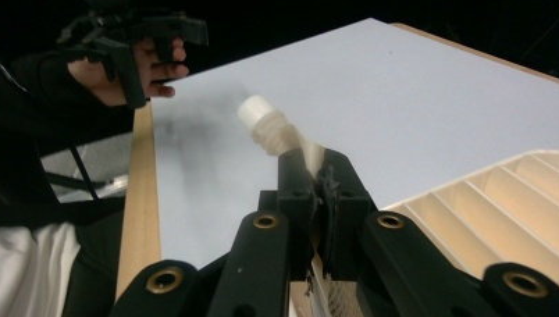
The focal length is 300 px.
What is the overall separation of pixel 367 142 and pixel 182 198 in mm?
224

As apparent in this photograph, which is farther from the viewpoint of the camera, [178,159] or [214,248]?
[178,159]

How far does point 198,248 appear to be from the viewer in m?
0.287

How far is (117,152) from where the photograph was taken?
168.7cm

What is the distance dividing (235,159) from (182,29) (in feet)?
0.531

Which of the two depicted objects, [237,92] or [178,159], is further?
[237,92]

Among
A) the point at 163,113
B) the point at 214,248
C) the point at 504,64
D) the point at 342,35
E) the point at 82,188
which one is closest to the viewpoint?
the point at 214,248

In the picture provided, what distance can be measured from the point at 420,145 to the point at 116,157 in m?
1.670

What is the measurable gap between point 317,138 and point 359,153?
0.061 meters

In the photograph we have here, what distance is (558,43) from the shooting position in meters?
1.207

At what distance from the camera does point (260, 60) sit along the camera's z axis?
0.618 meters

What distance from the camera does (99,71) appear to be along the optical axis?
1.177 ft

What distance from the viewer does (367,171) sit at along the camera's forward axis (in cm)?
31.9

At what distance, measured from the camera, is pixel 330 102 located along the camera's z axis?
1.448 feet

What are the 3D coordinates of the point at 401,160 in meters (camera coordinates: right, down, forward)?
(0.130, 0.002, 0.322)

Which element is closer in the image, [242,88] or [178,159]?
[178,159]

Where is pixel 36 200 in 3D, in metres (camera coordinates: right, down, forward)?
(-0.412, 0.072, 0.511)

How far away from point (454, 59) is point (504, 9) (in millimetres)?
1101

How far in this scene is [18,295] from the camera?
30.0 cm

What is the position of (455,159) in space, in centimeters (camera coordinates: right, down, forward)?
(18.1, 0.1, 30.8)

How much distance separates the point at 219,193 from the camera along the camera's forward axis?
0.339m

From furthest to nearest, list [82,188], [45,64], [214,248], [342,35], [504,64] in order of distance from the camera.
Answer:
[82,188] > [342,35] > [504,64] > [45,64] > [214,248]

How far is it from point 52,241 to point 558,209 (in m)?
0.520
